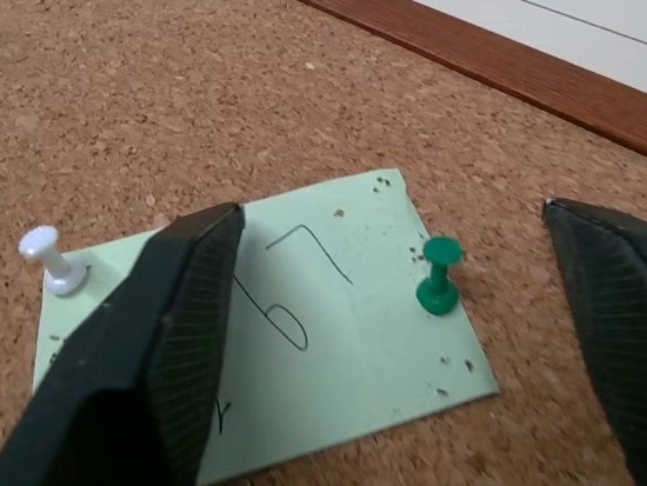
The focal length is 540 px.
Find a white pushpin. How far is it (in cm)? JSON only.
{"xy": [64, 276], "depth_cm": 10.2}
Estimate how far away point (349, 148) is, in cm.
12.5
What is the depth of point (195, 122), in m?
0.133
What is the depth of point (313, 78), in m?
0.142
